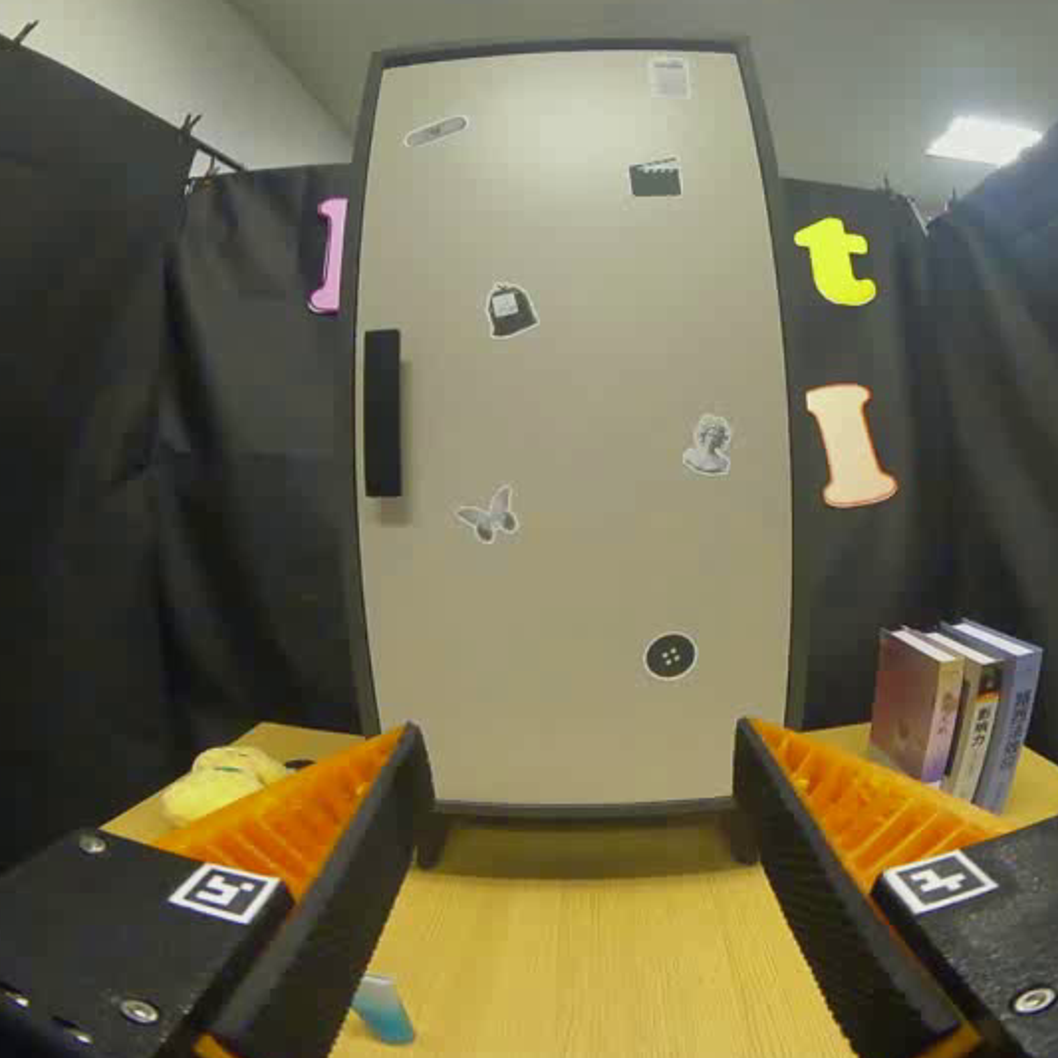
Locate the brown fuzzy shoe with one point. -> I don't see any brown fuzzy shoe in this image.
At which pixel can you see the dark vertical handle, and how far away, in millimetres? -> (384, 413), 475 mm
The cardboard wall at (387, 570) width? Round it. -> I can't tell, because I don't see any cardboard wall.
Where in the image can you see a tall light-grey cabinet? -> (574, 435)
